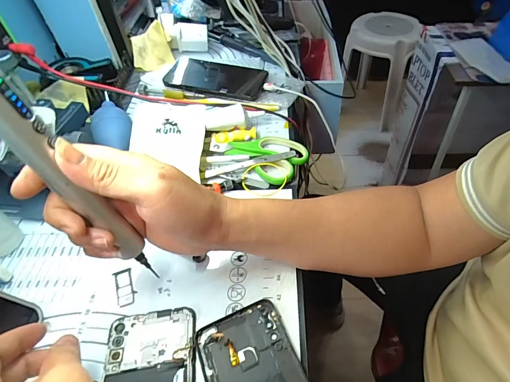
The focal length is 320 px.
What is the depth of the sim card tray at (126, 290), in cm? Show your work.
Endpoints: (120, 270), (129, 305)
Physical size: about 3.4 cm
Apparent size = sqrt((129 - 120)^2 + (305 - 270)^2) = 36 px
Depth = focal length * physical size / apparent size = 320 * 3.4 / 36 = 30.2 cm
